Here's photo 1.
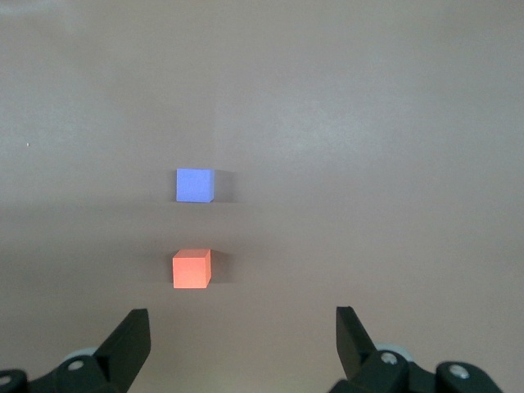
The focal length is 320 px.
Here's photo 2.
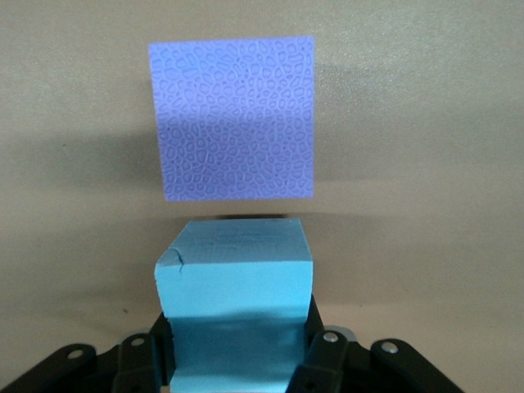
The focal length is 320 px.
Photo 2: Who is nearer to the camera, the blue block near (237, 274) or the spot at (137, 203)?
The blue block near (237, 274), I think.
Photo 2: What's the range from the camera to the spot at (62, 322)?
Depth: 21.7 cm.
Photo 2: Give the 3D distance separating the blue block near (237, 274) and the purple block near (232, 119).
Around 6.0 cm.
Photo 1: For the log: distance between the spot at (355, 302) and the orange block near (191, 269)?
Somewhere around 34.8 cm.
